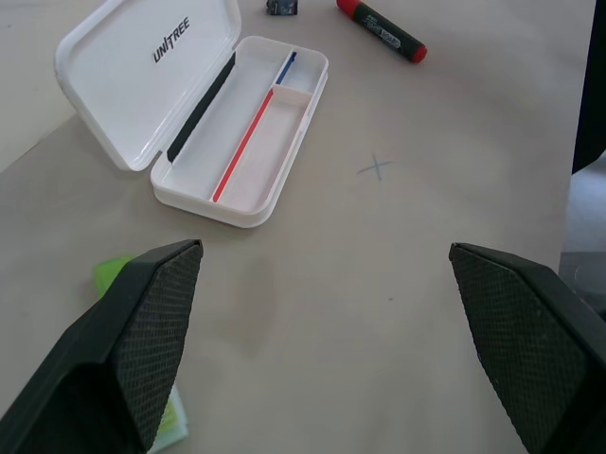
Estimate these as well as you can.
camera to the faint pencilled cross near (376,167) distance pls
Roughly 10.4 inches from the viewpoint.
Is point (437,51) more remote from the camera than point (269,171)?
Yes.
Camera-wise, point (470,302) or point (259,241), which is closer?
That would be point (470,302).
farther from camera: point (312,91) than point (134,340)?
Yes.
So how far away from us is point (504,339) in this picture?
3.0 inches or so.
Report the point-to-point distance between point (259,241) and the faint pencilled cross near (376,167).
Around 3.9 inches.
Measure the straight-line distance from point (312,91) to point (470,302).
Close to 9.8 inches.
